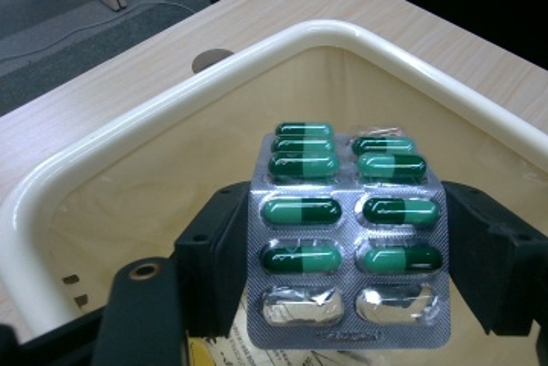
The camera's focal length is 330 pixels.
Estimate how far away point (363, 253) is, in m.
0.087
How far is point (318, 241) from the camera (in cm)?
8.8
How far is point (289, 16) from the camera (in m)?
0.399
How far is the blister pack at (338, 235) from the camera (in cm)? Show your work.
Physical span ≈ 5.4 cm
Edges: (248, 235), (446, 235)
Span in pixels = 446 - 248 = 198 px
Depth = focal length · physical span / span in pixels = 330 · 5.4 / 198 = 9.0 cm
